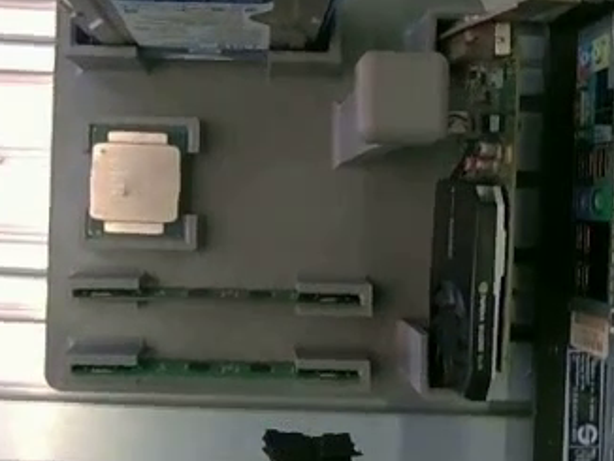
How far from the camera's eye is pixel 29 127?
14.55 inches

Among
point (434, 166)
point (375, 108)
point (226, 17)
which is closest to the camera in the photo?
point (375, 108)

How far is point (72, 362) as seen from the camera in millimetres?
346

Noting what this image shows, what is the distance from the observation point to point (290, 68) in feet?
1.149

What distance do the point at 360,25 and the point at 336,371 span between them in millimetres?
172

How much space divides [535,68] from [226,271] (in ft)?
0.629

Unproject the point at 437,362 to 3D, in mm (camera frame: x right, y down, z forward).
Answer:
(59, 60, 344)

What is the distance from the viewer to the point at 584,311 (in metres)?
0.360

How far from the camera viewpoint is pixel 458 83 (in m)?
0.358

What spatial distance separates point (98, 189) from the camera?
0.353m

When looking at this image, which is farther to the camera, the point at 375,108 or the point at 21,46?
the point at 21,46

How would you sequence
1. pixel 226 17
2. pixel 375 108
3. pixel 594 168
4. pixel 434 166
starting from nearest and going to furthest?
1. pixel 375 108
2. pixel 226 17
3. pixel 594 168
4. pixel 434 166

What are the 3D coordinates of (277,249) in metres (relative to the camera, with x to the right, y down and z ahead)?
(-0.015, 0.009, 0.373)

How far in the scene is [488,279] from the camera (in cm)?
30.7

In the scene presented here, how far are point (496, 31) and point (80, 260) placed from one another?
0.223m

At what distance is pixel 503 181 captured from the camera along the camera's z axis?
30.9cm

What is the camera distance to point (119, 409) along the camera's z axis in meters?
0.379

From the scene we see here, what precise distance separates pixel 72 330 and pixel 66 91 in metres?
0.120

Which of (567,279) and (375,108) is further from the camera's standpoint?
(567,279)

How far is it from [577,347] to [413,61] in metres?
0.197

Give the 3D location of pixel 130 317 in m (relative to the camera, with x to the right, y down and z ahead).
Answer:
(-0.088, 0.043, 0.370)

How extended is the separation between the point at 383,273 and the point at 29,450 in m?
0.201

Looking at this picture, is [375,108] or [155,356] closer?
[375,108]
